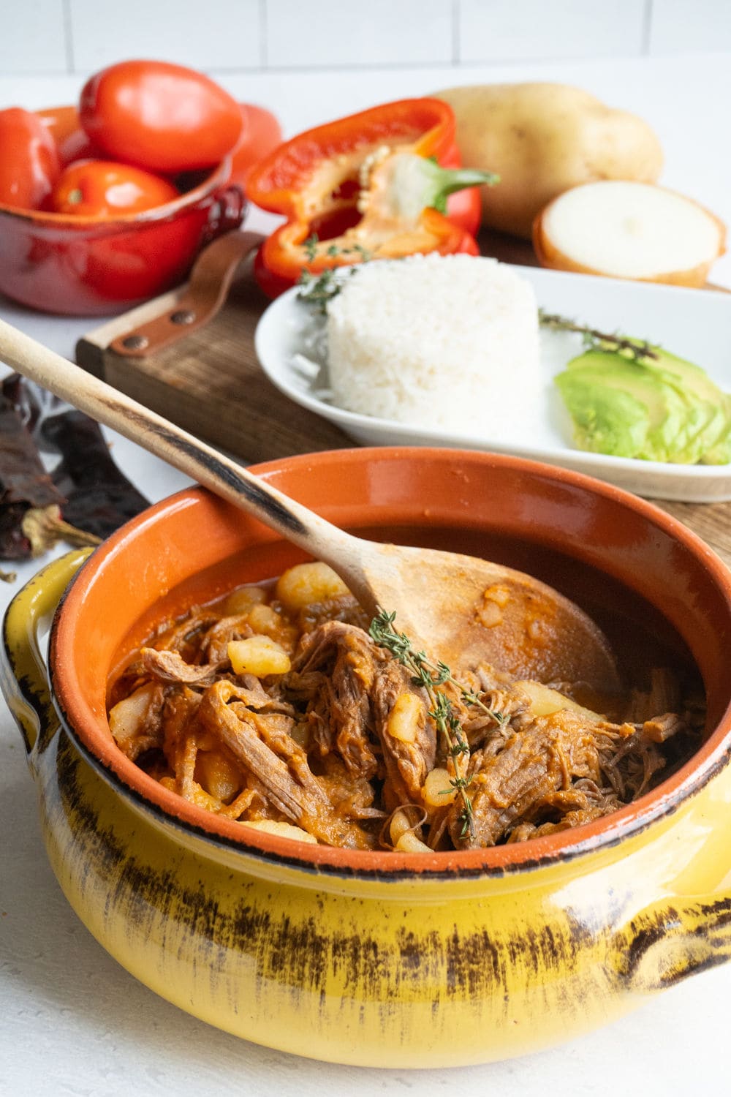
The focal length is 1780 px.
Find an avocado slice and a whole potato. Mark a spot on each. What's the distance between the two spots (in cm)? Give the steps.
Avocado slice: at (621, 407), depth ≈ 66.2 cm
Whole potato: at (544, 145), depth ≈ 82.2 cm
Offset across the image ≈ 13.4 cm
Depth offset = 82.2 − 66.2 = 16.0 cm
Total distance = √(offset across the image² + depth offset²) = √(13.4² + 16.0²) = 20.9 cm
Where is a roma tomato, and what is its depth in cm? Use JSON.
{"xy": [160, 116], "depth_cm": 79.9}
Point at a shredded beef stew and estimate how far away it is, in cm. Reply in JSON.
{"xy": [377, 734], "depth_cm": 50.2}
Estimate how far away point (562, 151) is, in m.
0.820
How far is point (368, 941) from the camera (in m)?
0.449
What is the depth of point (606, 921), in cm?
45.7
